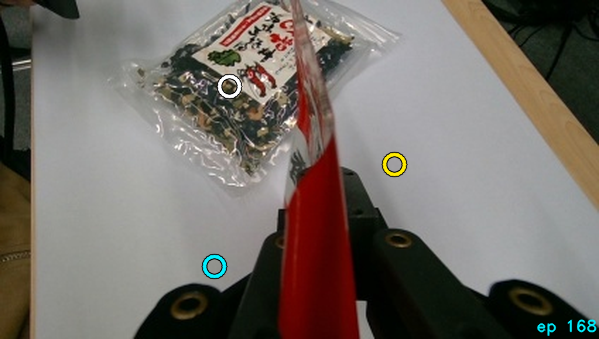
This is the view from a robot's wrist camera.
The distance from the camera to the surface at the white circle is 308 mm.
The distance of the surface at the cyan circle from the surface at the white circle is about 173 mm.
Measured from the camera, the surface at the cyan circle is 266 mm away.
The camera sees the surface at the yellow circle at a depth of 308 mm.
